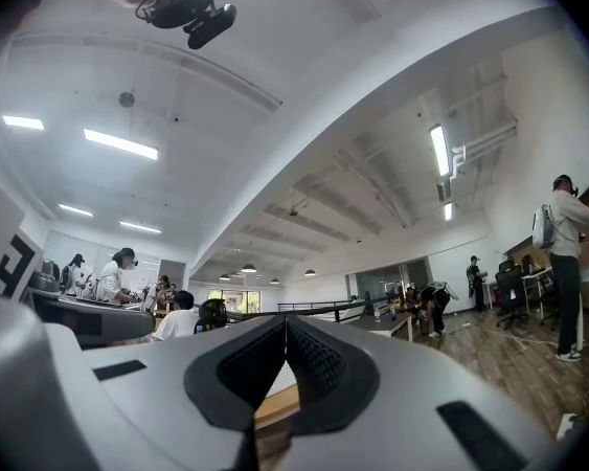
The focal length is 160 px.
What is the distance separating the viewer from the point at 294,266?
24.568 feet

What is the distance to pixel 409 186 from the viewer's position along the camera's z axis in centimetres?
340.9

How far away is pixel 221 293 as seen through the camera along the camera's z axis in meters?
6.14

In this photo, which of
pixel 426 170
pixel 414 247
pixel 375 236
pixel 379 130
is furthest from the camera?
pixel 375 236

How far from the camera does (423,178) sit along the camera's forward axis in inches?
121.29

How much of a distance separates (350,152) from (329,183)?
1088mm

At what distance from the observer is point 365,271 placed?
6.09 metres

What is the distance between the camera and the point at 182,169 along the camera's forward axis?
2.80 metres

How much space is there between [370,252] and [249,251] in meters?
5.00

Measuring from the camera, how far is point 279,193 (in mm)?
1549

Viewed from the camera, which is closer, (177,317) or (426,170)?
(177,317)

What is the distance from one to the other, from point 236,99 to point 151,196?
139.88 inches

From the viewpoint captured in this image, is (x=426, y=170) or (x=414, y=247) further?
(x=414, y=247)

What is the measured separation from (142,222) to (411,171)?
8.26 meters

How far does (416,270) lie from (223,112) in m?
6.96

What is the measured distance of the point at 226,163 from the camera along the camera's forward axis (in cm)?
288.8

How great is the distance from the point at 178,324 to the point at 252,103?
8.546ft

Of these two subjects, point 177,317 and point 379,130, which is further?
point 379,130

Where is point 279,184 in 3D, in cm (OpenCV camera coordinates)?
(-13.4, -47.4, 143.6)

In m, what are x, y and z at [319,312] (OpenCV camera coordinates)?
(0.347, 1.043, 2.016)

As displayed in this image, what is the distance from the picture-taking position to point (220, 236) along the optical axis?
2421 mm

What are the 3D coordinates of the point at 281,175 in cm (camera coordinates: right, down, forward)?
(-10.6, -52.4, 132.8)

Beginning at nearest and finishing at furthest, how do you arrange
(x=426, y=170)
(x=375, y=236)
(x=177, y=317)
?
(x=177, y=317), (x=426, y=170), (x=375, y=236)
